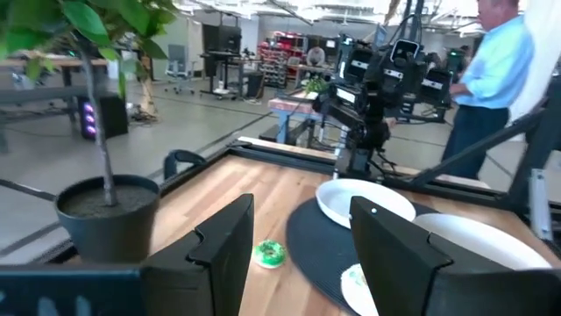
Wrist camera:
Find the distance between the spot at pixel (344, 19) and the camera.
A) 86.4 inches
B) 167.7 inches
B)
Which of these is closer to the viewer: the spot at pixel (352, 277) or the spot at pixel (179, 198)?
A) the spot at pixel (352, 277)
B) the spot at pixel (179, 198)
A)
For this image, is the spot at pixel (85, 52) less than 6 inches away from the camera?
A) No
B) Yes
A)
Looking at this photo, what's the depth of the spot at pixel (31, 245)?
A) 32.3 inches
B) 187.8 inches
C) 58.0 inches
D) 104.4 inches
C)
